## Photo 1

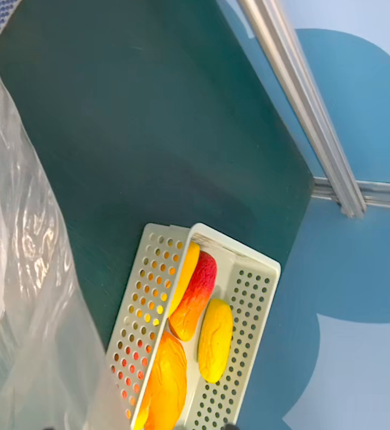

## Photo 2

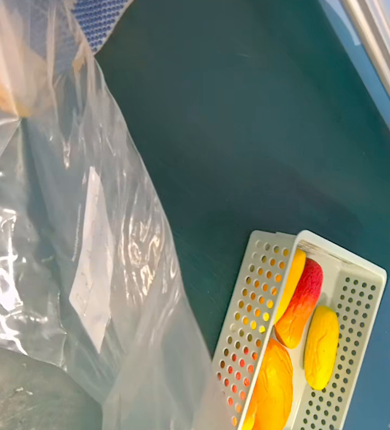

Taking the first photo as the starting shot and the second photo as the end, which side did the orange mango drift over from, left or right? Left.
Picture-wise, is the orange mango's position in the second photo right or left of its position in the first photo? Right.
